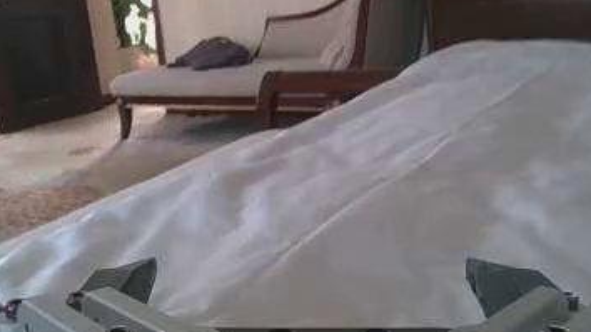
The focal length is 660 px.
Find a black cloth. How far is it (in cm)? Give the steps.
Position in the image: (216, 54)
Edges: (181, 56), (246, 49)
Size in pixels = √((246 − 181)² + (56 − 49)²) = 65 px
Actual size ≈ 40.8 cm
Distance = focal length × actual size / size in pixels = 660 × 40.8 / 65 = 414.3 cm
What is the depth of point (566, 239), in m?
0.467
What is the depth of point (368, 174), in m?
0.657
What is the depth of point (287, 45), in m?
3.918
